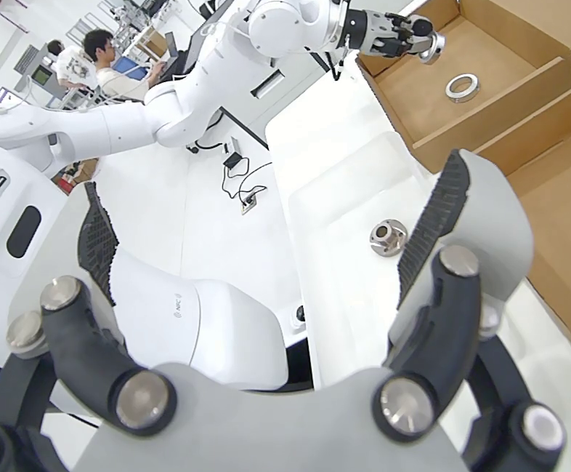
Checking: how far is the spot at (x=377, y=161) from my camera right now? around 52.1 cm
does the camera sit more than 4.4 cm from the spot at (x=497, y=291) yes
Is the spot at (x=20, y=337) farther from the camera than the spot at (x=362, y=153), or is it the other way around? the spot at (x=362, y=153)
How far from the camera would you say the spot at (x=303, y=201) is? around 56.7 cm
